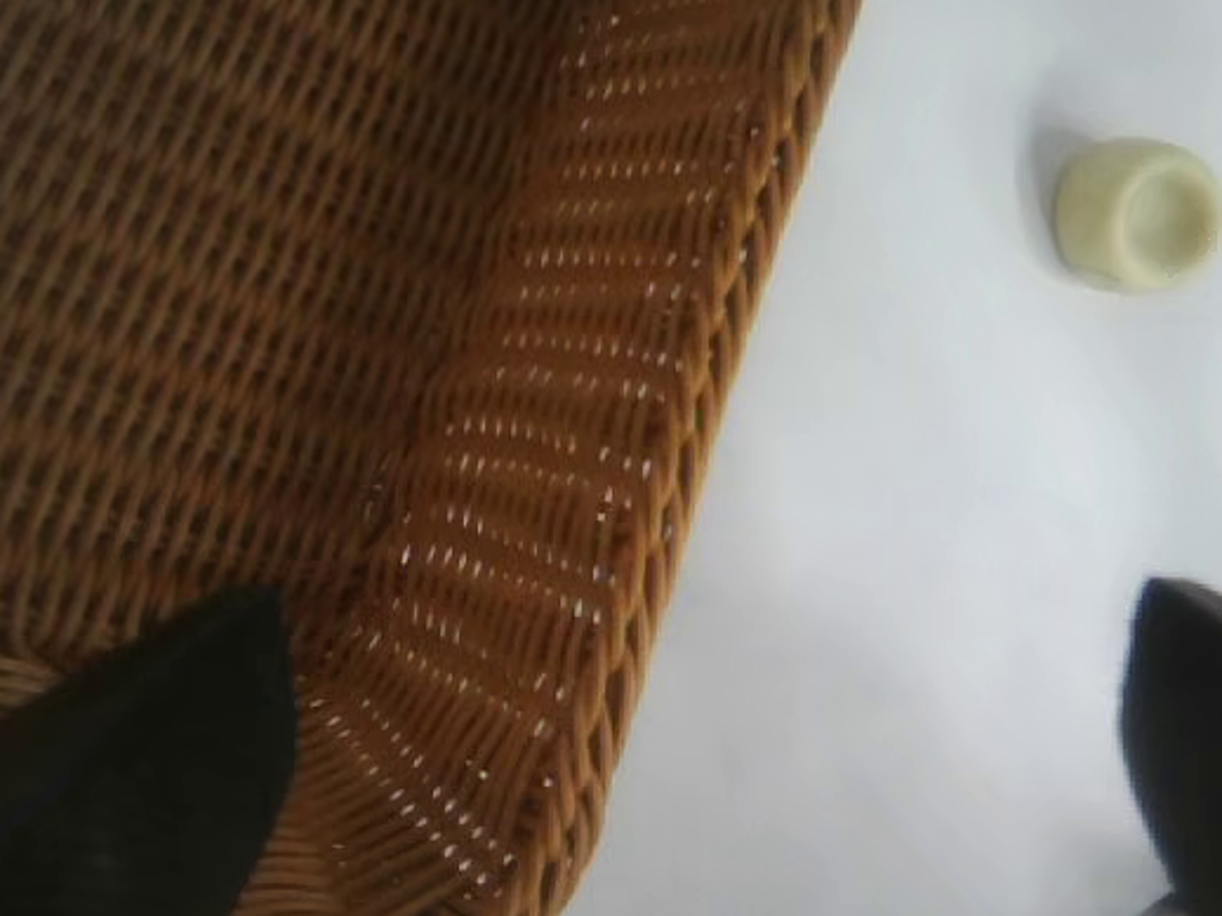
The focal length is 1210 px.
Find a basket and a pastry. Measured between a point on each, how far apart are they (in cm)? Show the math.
Basket: at (709, 354), depth ≈ 25.2 cm
Pastry: at (1138, 213), depth ≈ 44.9 cm
Offset across the image ≈ 16.7 cm
Depth offset = 44.9 - 25.2 = 19.7 cm
Straight-line distance = sqrt(offset across the image^2 + depth offset^2) = sqrt(16.7^2 + 19.7^2) = 25.8 cm
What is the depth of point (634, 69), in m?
0.303
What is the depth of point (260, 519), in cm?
27.5
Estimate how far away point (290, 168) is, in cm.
27.8
